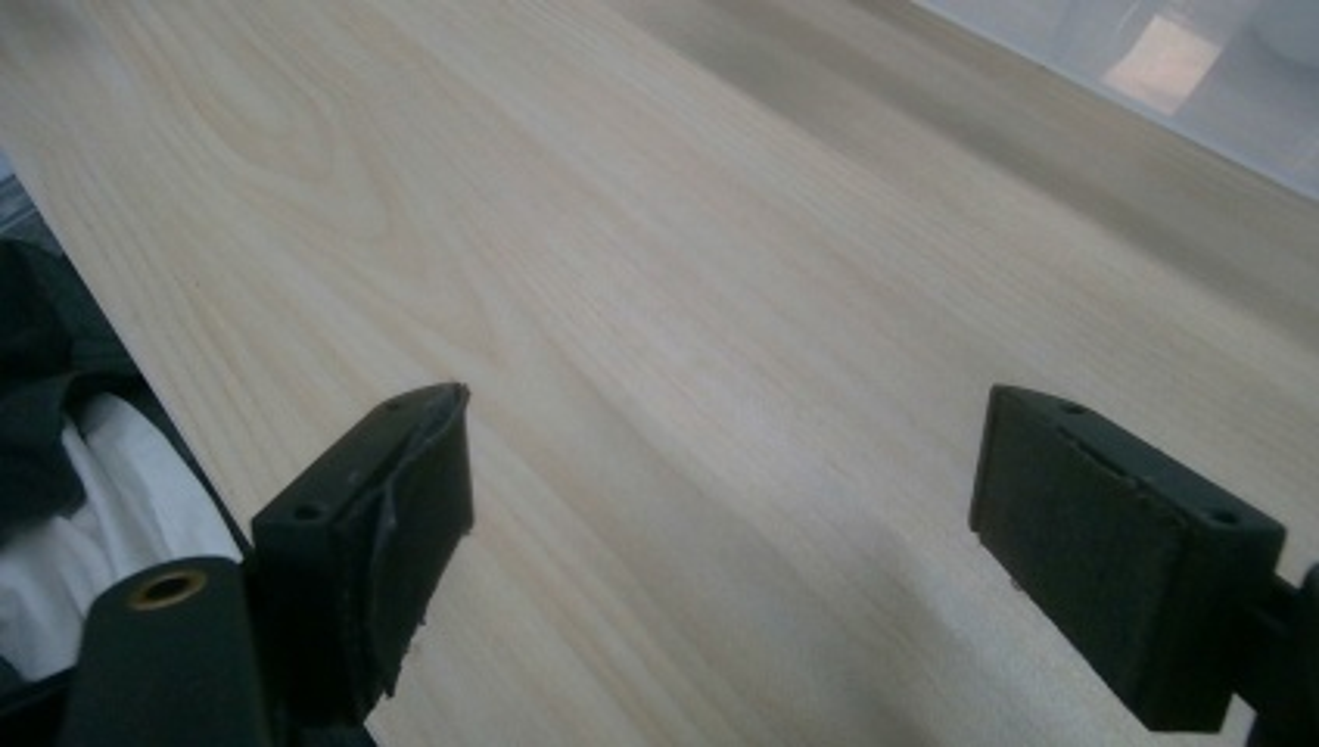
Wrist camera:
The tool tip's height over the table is 0.024 m.
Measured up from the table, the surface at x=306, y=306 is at 0.000 m.
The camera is 0.128 m above the table.
